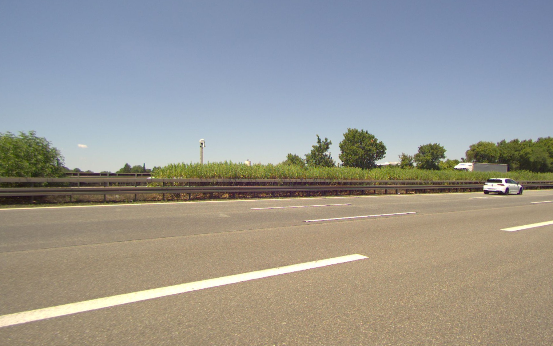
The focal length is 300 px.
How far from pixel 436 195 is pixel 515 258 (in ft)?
57.8

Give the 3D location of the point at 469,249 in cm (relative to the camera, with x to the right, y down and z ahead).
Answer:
(404, 153, 634)

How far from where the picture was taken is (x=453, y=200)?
1787 centimetres

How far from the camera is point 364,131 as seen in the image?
56.9m

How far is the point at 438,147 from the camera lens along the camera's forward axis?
210 ft

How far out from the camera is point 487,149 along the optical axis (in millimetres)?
76689

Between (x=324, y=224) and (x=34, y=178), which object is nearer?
(x=324, y=224)

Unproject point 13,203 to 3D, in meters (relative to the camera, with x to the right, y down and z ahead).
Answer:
(-10.42, 1.16, 11.95)

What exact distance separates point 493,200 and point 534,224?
9.48 metres

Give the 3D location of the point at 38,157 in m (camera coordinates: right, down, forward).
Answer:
(-10.94, -0.70, 13.89)

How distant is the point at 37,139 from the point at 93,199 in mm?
3912

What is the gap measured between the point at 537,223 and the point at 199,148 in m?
33.3

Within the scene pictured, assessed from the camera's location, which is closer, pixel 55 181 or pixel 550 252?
pixel 550 252

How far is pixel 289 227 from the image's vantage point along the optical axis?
826 centimetres

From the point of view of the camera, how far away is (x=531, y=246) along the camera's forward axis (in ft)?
22.0

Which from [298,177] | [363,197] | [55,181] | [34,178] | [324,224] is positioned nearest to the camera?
[324,224]

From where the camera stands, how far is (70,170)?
616 inches

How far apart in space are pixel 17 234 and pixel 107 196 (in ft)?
26.5

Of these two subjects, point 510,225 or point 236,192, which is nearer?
point 510,225

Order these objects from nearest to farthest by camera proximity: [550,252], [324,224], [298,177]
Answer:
[550,252] < [324,224] < [298,177]

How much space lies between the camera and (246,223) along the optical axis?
8730 millimetres

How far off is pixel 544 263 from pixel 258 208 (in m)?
8.80

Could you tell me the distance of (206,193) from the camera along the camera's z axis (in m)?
17.4
